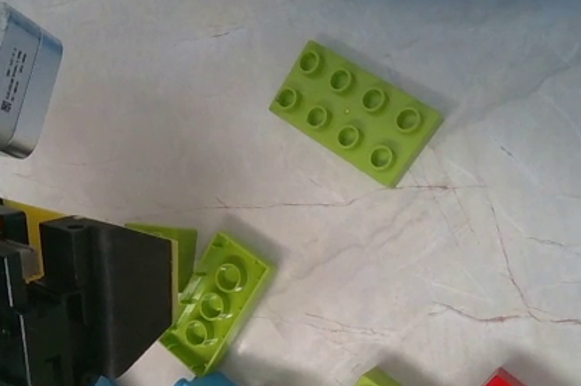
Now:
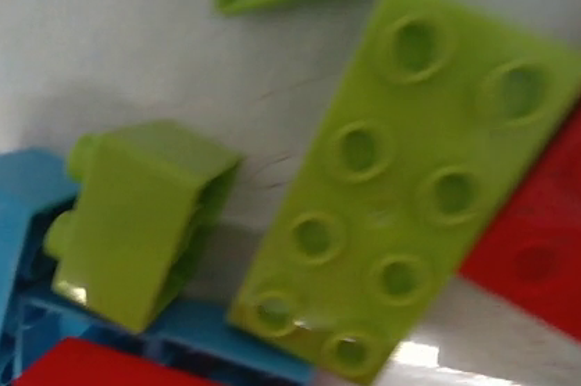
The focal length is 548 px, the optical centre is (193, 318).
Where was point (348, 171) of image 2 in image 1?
out of view
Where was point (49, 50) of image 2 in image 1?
[230, 347]
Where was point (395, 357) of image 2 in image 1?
out of view
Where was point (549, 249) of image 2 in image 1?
out of view
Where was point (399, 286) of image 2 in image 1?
out of view
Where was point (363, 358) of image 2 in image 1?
out of view
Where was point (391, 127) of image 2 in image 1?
out of view
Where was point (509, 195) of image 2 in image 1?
out of view
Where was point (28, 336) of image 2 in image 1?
out of view
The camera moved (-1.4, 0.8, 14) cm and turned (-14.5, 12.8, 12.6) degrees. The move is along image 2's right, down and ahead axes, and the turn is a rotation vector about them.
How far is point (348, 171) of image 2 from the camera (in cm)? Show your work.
In image 1: out of view, so can't triangulate
Estimated depth ≈ 8.9 cm
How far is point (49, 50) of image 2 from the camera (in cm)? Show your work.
In image 1: (230, 347)
Lens distortion: small
Without the rotation = (230, 347) rotated by (14.5, -12.8, -12.6) degrees = (97, 212)
Shift in y = 212 - 50 = 162 px
Pixels from centre = 212 - 318 = -106 px
Depth = (focal length · move down - pixels from centre · move ahead) / shift = (548 · 0.8 - (-106) · 14) / 162 = (438.4 - (-1484)) / 162 = 1922.4 / 162 = 11.9 cm
